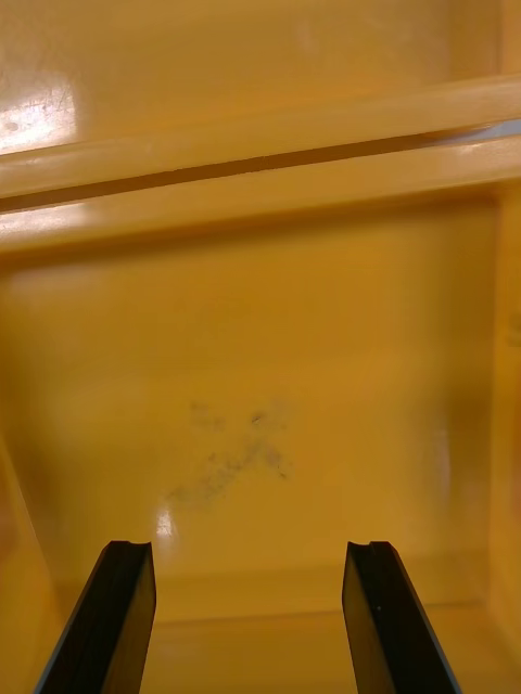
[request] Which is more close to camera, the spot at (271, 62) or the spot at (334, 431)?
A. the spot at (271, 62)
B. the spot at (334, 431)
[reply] A
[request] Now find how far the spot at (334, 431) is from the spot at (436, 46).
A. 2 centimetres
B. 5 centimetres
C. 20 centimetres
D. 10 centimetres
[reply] C
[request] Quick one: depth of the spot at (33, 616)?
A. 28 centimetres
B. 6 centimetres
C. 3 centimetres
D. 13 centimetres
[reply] A
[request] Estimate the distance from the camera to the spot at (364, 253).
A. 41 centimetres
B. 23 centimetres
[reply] B
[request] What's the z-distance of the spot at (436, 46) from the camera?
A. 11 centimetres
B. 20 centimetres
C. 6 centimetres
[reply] B
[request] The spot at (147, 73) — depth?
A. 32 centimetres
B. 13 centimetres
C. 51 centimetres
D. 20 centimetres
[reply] D
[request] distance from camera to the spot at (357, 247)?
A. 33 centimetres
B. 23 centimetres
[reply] B
